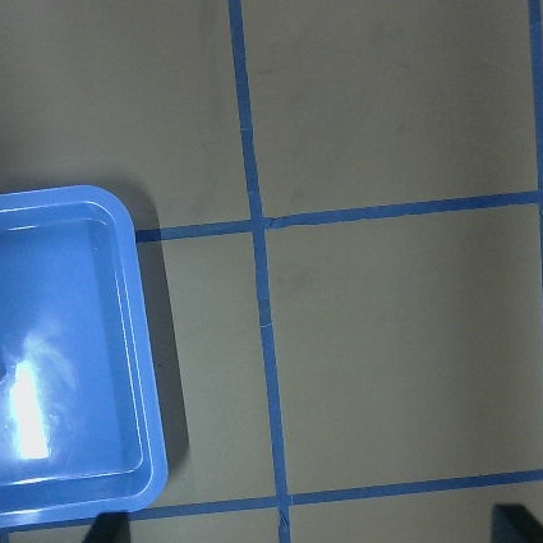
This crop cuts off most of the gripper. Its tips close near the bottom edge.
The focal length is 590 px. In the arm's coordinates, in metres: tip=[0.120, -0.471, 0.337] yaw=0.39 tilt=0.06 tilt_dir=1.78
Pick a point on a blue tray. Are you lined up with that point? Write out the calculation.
Blue tray: pixel (28, 275)
Where the gripper would land: (274, 354)
Offset right in the picture ≈ -0.202 m
Offset up in the picture ≈ 0.071 m
Picture right, in the arm's axes = (cos(yaw), sin(yaw)) = (cos(0.39), sin(0.39)) = (0.925, 0.380)
Picture up, in the arm's axes = (-sin(yaw), cos(yaw)) = (-0.380, 0.925)
Move = offset right * picture right + offset up * picture up = -0.202 * (0.925, 0.380) + 0.071 * (-0.380, 0.925) = (-0.214, -0.011) m
Target = tip + move = (0.120, -0.471) + (-0.214, -0.011) = (-0.094, -0.482) m
Distance to move = sqrt((-0.214)^2 + (-0.011)^2) = 0.214 m
Lined up (within 0.02 m)? 0.214 >= 0.02, so no
